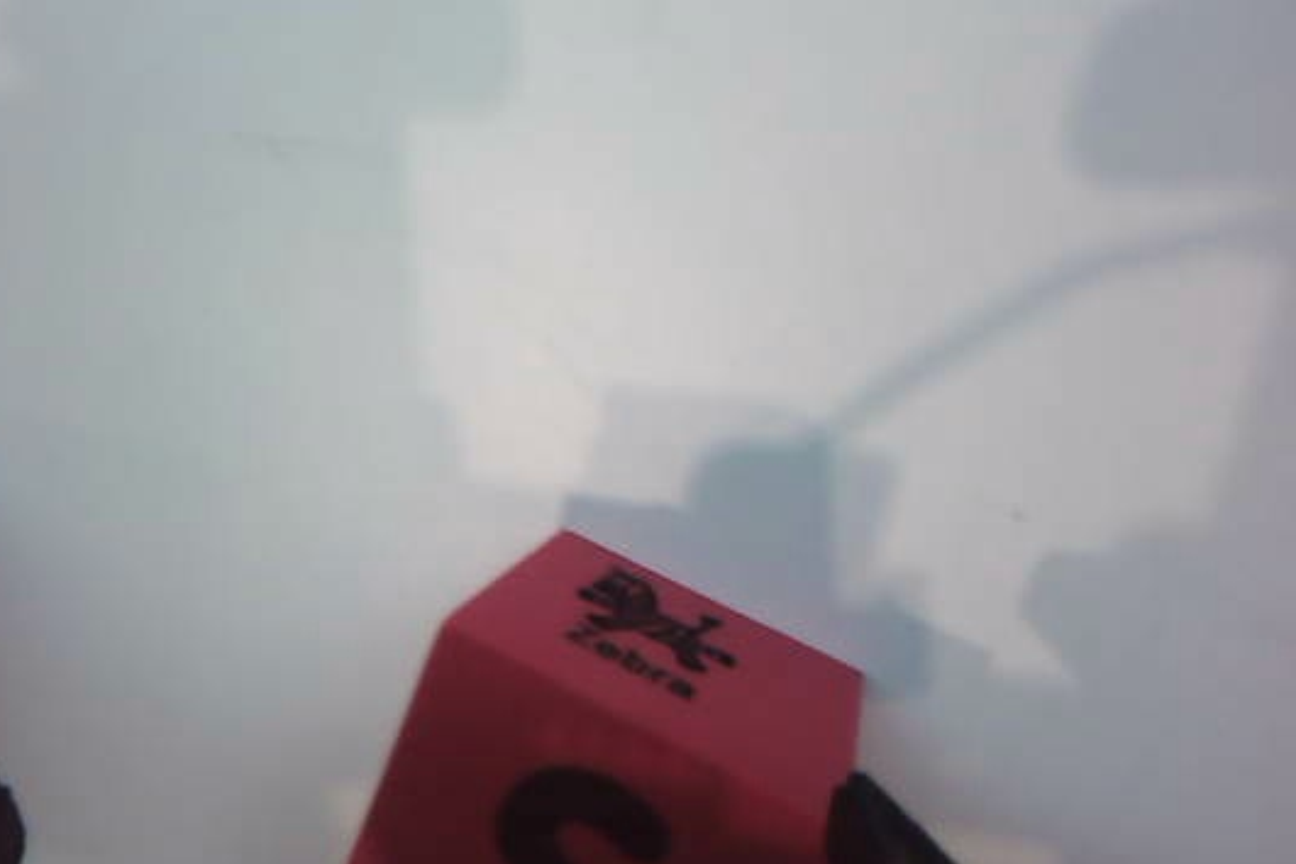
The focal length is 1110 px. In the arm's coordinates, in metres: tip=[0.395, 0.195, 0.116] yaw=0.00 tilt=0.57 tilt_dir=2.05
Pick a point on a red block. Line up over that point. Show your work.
Red block: pixel (621, 757)
Spot straight below the gripper: (534, 694)
Error right in the picture ≈ 0.010 m
Error up in the picture ≈ -0.006 m
Picture right, in the arm's axes = (cos(yaw), sin(yaw)) = (cos(0.00), sin(0.00)) = (1.000, 0.000)
Picture up, in the arm's axes = (-sin(yaw), cos(yaw)) = (0.000, 1.000)
Move = error right × picture right + error up × picture up = 0.010 × (1.000, 0.000) + (-0.006) × (0.000, 1.000) = (0.010, -0.006) m
Goal = tip + move = (0.395, 0.195) + (0.010, -0.006) = (0.405, 0.189) m
Distance to move = √(0.010² + (-0.006)²) = 0.012 m
Lined up before the move (within 0.02 m)? 0.012 < 0.02, so yes
